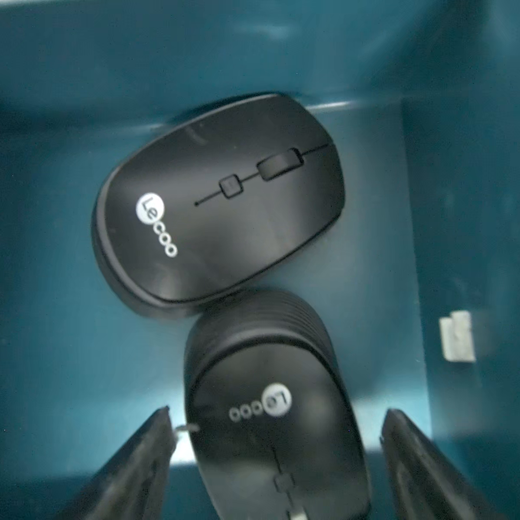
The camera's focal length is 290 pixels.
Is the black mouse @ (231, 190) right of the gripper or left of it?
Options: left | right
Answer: left
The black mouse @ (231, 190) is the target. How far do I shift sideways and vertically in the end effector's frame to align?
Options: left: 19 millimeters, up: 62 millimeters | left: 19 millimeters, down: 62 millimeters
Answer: left: 19 millimeters, up: 62 millimeters
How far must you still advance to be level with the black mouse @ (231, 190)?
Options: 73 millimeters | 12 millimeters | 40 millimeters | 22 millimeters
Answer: 40 millimeters
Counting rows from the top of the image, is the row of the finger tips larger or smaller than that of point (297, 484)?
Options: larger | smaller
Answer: smaller
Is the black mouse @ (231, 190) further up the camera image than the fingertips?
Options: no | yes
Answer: yes
